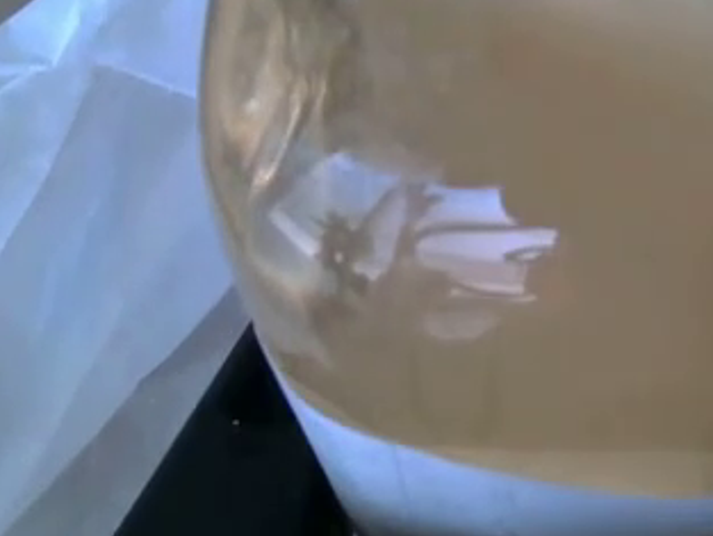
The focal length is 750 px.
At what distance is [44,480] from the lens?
24.2 cm

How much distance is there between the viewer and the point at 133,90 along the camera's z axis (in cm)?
23.6

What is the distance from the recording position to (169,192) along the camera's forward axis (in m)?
0.25

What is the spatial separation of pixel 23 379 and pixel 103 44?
3.98 inches

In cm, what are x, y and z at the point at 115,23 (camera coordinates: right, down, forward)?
(-6.6, -6.9, 22.1)

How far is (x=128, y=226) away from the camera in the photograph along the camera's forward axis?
0.823 ft

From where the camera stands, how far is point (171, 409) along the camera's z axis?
0.25 m

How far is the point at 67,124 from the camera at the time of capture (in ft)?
0.77

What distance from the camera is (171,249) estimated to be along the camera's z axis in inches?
10.10

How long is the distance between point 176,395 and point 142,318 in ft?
0.09

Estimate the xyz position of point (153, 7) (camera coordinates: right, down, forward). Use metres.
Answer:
(-0.056, -0.074, 0.219)

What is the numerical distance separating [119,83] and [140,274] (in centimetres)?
6.0

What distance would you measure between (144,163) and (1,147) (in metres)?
0.04

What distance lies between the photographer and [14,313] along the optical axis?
0.24 m

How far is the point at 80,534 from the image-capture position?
23.6 cm

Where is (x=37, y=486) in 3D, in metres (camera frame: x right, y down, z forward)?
(-0.091, 0.063, 0.241)
